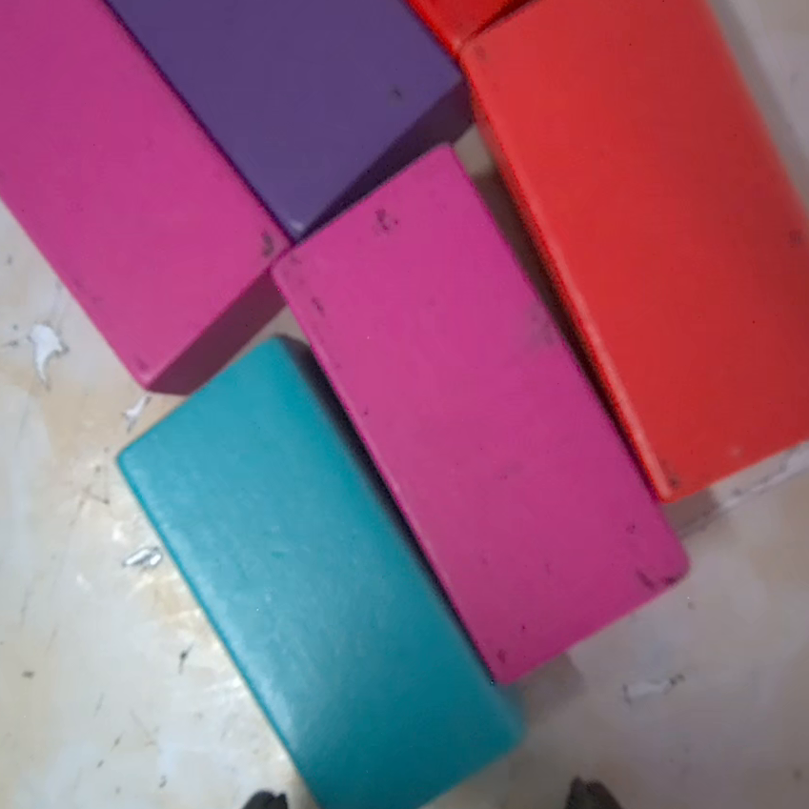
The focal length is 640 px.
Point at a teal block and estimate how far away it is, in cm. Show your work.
Position in the image: (314, 581)
Endpoints: (200, 390), (442, 793)
Apparent size = √((442 − 200)² + (793 − 390)²) = 470 px
Real size ≈ 6.0 cm
Distance from the camera = focal length × real size / apparent size = 640 × 6.0 / 470 = 8.2 cm
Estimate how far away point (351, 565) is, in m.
0.085
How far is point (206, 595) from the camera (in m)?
0.087
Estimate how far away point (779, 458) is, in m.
0.092
